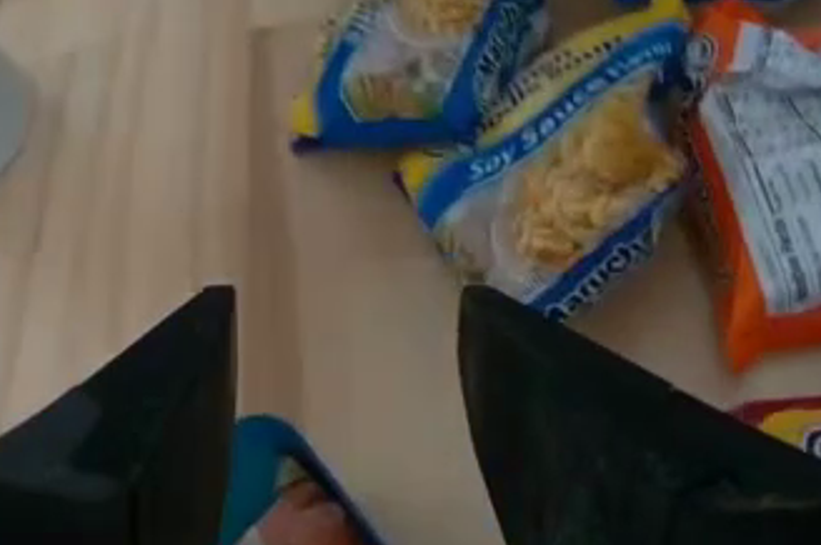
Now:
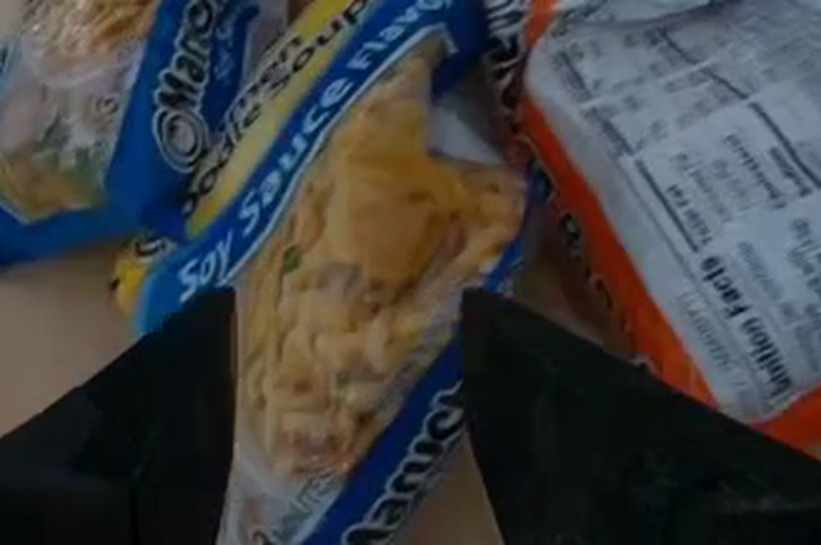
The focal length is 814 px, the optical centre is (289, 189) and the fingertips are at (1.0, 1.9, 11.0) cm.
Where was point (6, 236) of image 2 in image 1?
[336, 128]
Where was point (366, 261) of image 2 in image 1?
[601, 168]
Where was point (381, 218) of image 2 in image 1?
[615, 150]
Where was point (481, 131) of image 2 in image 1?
[662, 130]
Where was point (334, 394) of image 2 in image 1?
[566, 231]
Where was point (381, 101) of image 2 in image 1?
[626, 94]
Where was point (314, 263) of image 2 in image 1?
[570, 166]
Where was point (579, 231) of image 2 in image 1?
[708, 193]
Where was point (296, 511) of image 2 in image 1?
[527, 288]
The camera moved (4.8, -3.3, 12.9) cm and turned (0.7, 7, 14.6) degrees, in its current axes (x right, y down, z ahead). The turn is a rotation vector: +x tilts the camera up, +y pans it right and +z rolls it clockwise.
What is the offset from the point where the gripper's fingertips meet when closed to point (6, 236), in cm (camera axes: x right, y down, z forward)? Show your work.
Match in image 1: (336, 128)
Lens distortion: small
Corrected for the turn = (336, 128) rotated by (-0.7, -7, -14.6) degrees = (222, 141)
Disparity in x = 222 - 6 = 216 px
Pixels from centre = 222 - 289 = -67 px
Depth = (focal length * move right - pixels from centre * move ahead) / disparity = (814 * 4.8 - (-67) * 12.9) / 216 = (3907.2 - (-864.3)) / 216 = 4771.5 / 216 = 22.1 cm
Right of the camera = (x - centre x) * depth / focal length = (6 - 289) * 22.1 / 814 = -7.7 cm
Down from the camera = (y - centre y) * depth / focal length = (236 - 189) * 22.1 / 814 = 1.3 cm
Offset = (right, down, depth) - fingertips = (-7.7, 1.3, 22.1) - (1.0, 1.9, 11.0) = (-8.7, -0.6, 11.1) cm
Between the fingers? no
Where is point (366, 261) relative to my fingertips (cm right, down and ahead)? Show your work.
Match in image 1: (601, 168)
Lens distortion: small
Corrected for the turn = (601, 168) rotated by (-0.7, -7, -14.6) degrees = (479, 116)
Disparity in y = 116 - 261 = -145 px
Pixels from centre = 116 - 189 = -73 px
Depth = (focal length * move down - pixels from centre * move ahead) / disparity = (814 * (-3.3) - (-73) * 12.9) / (-145) = (-2686.2 - (-941.7)) / (-145) = -1744.5 / (-145) = 12.0 cm
Right of the camera = (x - centre x) * depth / focal length = (366 - 289) * 12.0 / 814 = 1.1 cm
Down from the camera = (y - centre y) * depth / focal length = (261 - 189) * 12.0 / 814 = 1.1 cm
Offset = (right, down, depth) - fingertips = (1.1, 1.1, 12.0) - (1.0, 1.9, 11.0) = (0.1, -0.8, 1.0) cm
Between the fingers? maybe
